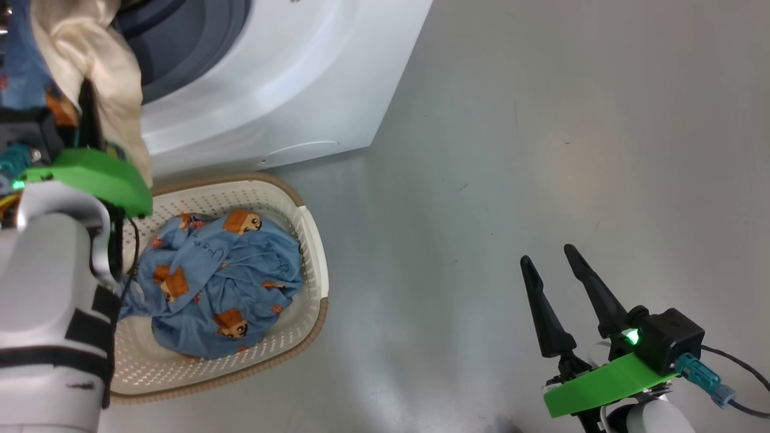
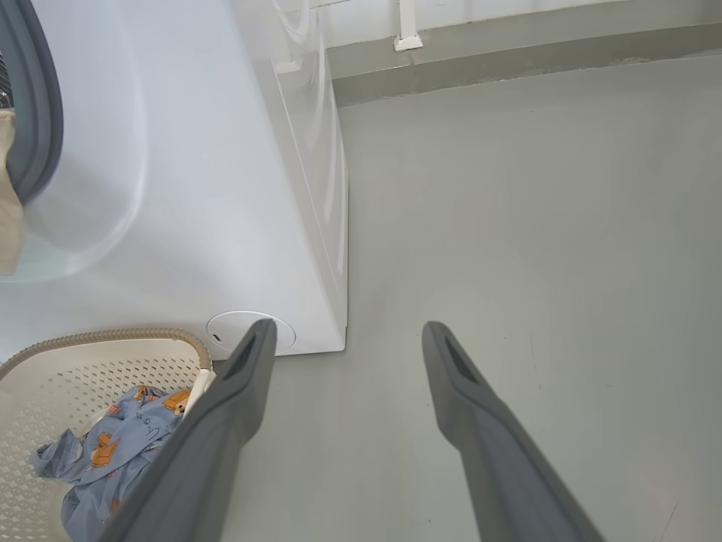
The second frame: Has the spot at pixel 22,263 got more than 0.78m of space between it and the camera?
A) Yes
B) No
B
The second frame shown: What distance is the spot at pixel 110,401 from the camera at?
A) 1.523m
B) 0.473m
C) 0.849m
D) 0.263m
B
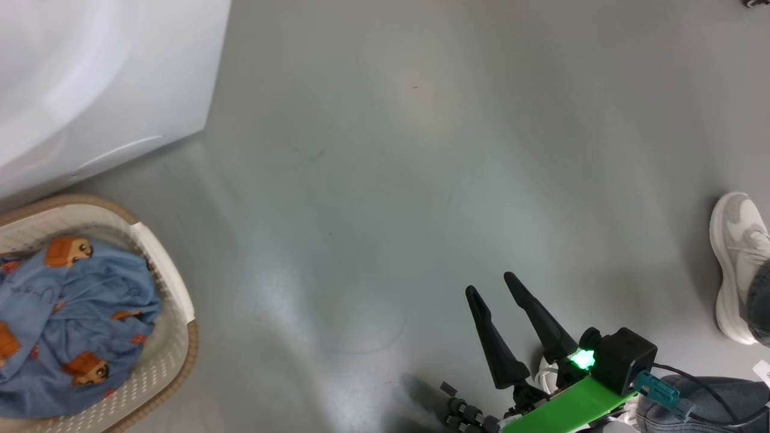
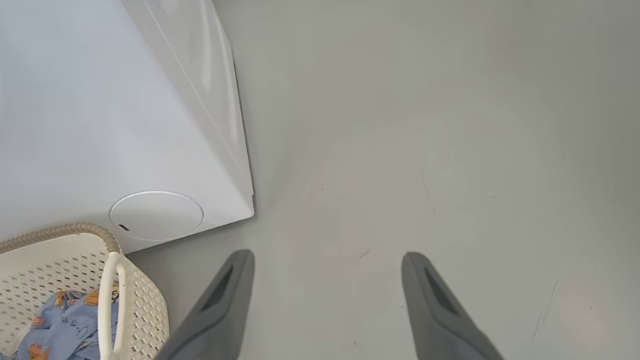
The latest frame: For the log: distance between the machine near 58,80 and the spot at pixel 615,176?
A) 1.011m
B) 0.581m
B
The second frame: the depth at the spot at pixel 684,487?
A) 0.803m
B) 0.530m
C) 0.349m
C
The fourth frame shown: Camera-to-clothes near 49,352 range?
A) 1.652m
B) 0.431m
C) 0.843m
B
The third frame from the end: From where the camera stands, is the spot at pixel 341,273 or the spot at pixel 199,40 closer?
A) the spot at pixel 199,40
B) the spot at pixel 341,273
A
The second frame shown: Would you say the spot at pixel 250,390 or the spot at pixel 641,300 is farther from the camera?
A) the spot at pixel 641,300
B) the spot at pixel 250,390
A
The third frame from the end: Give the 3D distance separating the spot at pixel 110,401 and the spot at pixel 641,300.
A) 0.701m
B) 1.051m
A
